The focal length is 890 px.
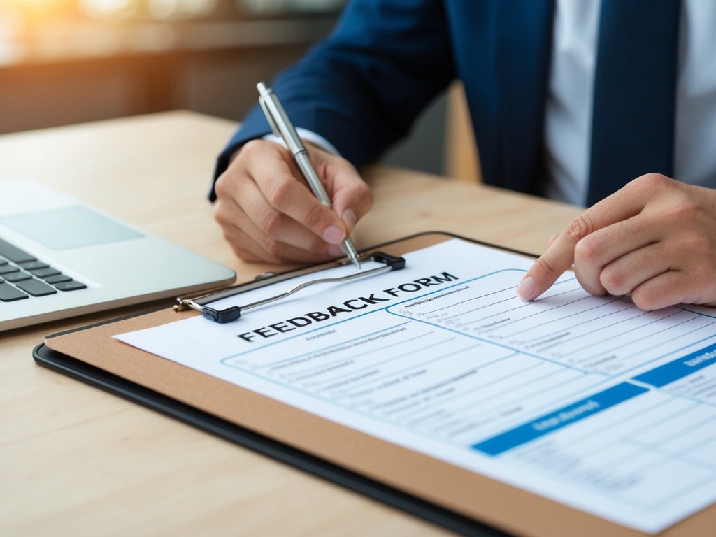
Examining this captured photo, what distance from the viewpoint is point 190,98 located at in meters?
3.30

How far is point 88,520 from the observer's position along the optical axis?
1.38 ft

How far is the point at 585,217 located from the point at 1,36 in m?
2.57

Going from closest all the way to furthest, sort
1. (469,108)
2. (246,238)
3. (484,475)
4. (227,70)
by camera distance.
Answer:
(484,475)
(246,238)
(469,108)
(227,70)

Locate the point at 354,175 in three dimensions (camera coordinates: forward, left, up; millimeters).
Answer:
(844, 3, 88)

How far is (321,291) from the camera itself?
690 millimetres

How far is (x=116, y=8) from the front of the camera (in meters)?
3.00

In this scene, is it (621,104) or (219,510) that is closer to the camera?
(219,510)

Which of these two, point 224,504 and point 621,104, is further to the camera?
point 621,104

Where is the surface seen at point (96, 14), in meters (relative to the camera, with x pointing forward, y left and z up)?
(2.96, 0.87, 0.84)

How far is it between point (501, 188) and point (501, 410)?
2.79 ft

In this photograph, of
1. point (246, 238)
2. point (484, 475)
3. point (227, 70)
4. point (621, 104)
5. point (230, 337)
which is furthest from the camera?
point (227, 70)

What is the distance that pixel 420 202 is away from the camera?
1010mm

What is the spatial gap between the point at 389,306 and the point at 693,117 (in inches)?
25.1

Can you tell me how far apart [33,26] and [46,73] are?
0.16 m

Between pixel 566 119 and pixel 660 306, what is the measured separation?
613 mm

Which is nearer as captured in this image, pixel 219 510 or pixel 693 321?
pixel 219 510

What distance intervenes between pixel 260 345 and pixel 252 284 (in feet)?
0.39

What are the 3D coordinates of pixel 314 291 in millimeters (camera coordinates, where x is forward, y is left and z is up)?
(690, 34, -18)

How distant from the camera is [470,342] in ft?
1.89

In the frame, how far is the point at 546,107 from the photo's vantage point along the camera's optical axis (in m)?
1.21

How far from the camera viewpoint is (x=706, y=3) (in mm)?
1052

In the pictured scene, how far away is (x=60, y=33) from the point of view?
2898 millimetres
